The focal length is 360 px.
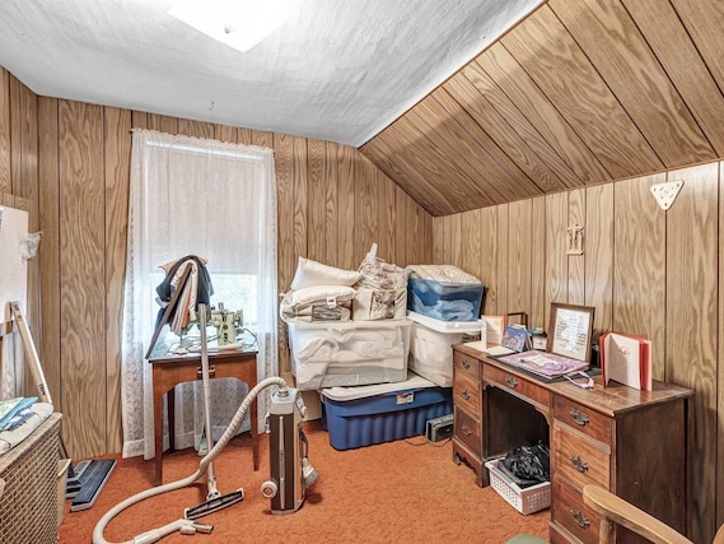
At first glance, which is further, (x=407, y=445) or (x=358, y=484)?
(x=407, y=445)

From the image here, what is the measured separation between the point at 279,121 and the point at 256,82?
56cm

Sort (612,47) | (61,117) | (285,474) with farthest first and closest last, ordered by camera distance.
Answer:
1. (61,117)
2. (285,474)
3. (612,47)

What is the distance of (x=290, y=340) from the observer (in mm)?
2767

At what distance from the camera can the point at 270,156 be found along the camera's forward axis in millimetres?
2742

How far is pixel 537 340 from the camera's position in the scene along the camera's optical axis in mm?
2115

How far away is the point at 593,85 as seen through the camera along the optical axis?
147cm

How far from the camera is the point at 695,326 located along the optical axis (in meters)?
1.51

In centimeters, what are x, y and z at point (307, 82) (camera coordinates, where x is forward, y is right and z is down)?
(202, -30, -107)

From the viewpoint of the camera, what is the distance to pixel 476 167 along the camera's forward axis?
7.87ft

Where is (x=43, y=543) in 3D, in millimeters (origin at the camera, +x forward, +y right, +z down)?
(1462, -1266, 1081)

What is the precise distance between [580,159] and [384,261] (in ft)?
5.17

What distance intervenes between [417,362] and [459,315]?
509mm

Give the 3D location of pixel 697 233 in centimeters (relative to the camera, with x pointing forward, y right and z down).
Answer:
(150, 146, -17)

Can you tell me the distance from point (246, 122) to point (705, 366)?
2975mm

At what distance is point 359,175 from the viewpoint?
3.10 meters

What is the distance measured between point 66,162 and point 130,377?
144cm

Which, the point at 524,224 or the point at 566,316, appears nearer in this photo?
the point at 566,316

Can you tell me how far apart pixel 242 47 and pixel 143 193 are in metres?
1.31

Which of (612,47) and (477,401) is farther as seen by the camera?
(477,401)

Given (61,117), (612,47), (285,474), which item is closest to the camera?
(612,47)

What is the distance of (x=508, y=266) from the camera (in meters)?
2.51

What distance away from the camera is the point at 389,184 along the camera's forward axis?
10.5 ft
